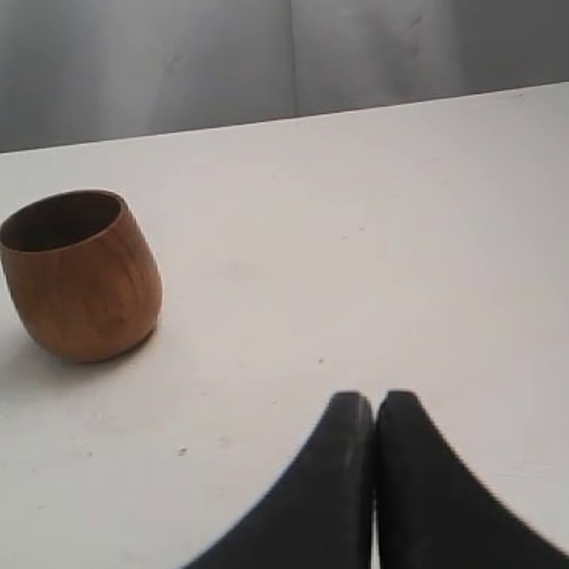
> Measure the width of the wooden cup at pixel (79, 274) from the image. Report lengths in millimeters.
about 74mm
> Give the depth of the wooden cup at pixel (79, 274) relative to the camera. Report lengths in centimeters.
about 38.9cm
